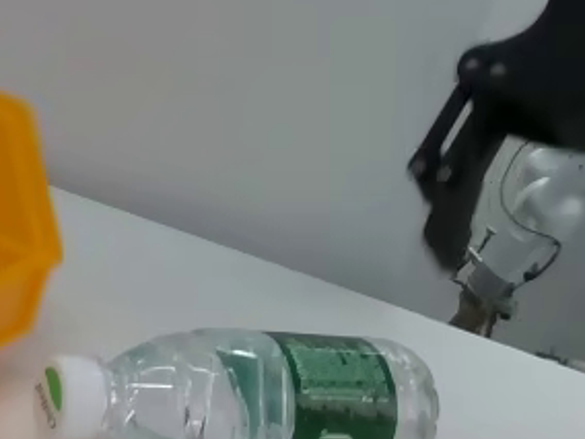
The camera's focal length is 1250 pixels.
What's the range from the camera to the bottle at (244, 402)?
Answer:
508 millimetres.
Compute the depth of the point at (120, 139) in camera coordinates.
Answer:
Close to 884 millimetres.
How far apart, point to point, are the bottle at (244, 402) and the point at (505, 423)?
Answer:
That's roughly 226 millimetres.
